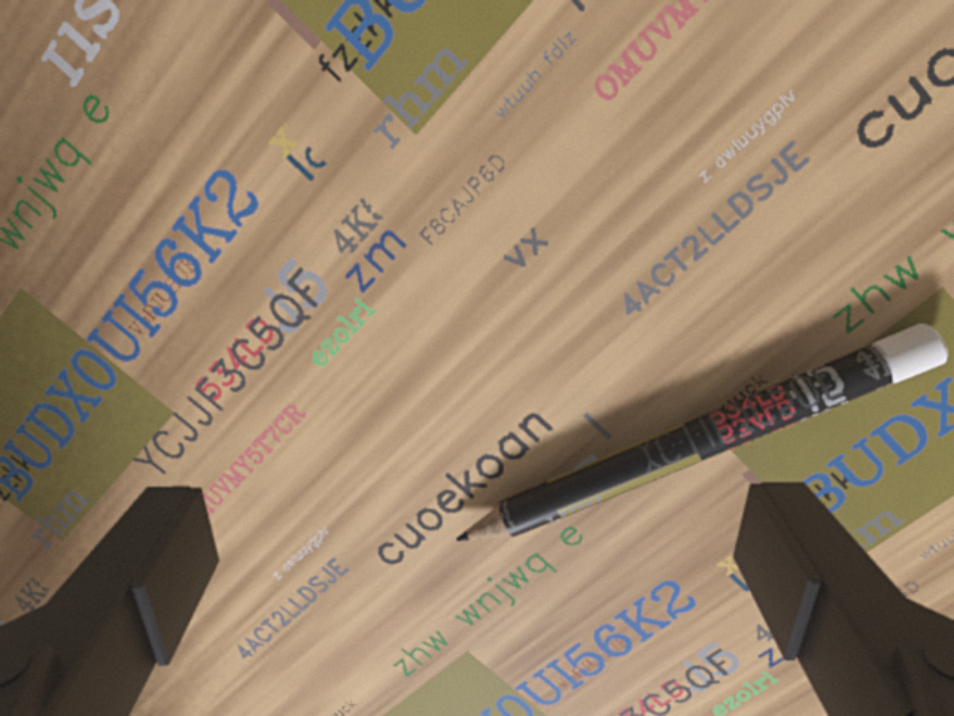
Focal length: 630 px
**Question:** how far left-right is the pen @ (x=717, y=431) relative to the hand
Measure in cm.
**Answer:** right 6.1 cm

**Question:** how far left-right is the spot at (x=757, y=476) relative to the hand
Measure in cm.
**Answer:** right 7.8 cm

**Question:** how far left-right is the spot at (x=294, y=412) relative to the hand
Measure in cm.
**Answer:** left 5.1 cm

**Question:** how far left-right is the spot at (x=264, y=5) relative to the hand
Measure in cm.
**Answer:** left 4.8 cm

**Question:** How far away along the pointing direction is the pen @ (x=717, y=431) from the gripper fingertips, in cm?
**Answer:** 5.9 cm

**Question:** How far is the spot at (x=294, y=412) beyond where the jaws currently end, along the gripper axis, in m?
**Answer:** 0.077 m

